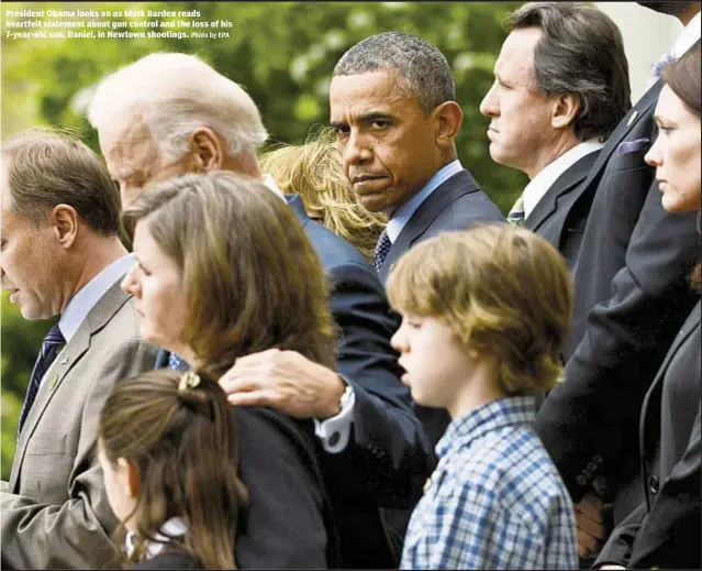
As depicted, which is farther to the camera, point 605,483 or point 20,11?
point 20,11

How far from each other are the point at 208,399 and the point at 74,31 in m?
13.0

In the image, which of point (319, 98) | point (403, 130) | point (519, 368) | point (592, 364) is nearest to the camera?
point (519, 368)

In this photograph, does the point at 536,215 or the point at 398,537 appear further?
the point at 536,215

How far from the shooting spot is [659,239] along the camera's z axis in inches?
334

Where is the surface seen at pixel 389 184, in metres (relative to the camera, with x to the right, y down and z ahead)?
(0.12, -0.31, 10.19)

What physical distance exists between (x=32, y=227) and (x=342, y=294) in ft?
6.95

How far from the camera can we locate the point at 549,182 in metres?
10.3

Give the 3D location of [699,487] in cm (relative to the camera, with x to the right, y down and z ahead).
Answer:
(78, 45, 737)

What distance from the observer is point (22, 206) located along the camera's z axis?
984 centimetres

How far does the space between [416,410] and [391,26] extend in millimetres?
10993

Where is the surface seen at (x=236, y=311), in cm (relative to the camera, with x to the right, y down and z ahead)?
(-25, 6, 711)

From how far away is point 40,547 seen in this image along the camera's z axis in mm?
8609

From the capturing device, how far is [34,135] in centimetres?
1022

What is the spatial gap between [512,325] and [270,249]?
61 cm

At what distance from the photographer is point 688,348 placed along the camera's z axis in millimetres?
7793

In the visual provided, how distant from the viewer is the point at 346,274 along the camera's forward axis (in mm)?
7937

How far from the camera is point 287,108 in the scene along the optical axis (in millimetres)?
19953

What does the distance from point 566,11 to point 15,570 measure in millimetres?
2942

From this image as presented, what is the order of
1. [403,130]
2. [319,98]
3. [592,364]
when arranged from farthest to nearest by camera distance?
[319,98], [403,130], [592,364]

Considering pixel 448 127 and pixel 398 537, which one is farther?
pixel 448 127

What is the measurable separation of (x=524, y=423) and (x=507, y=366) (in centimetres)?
14

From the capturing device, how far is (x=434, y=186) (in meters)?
10.2
